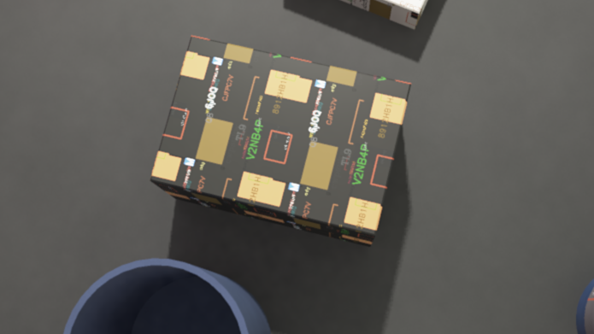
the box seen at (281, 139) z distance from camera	38.7 centimetres.
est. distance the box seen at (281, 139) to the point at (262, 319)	9.9 centimetres.
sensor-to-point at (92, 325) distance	35.9 centimetres.
